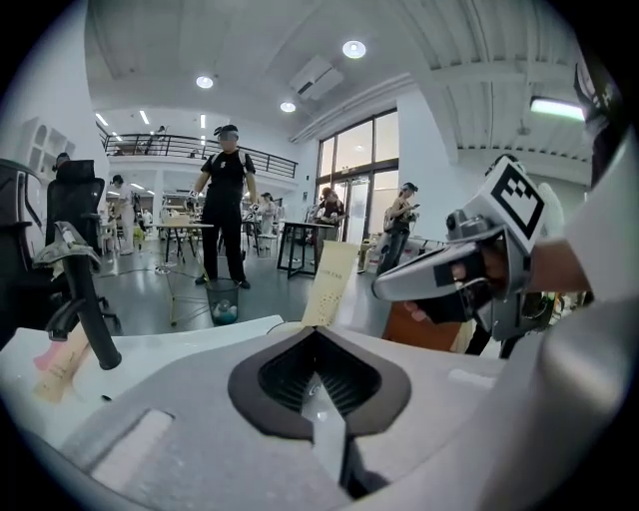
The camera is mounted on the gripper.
**Question:** From the camera, how far is point x=367, y=332?
**Answer:** 3.4 feet

**Question:** Please tell me the depth of point x=412, y=163 as seen from the camera.
**Answer:** 9.1 feet

**Question:** Estimate the real-world distance between point x=367, y=332 and point x=364, y=159.
**Answer:** 15.7 feet

**Question:** Camera-to-point x=337, y=263 range?
**Answer:** 0.6 feet

**Question:** What's the distance to point x=277, y=285 from the camera position?
**Answer:** 5.6 feet

**Question:** Given point x=364, y=159 and point x=365, y=254, return the one closer to the camera.
**Answer:** point x=365, y=254

**Question:** Depth of point x=254, y=334 from the viewer?
**Answer:** 0.9 feet

**Question:** What distance is there between point x=412, y=163 and point x=337, y=263?
**Answer:** 12.9 feet

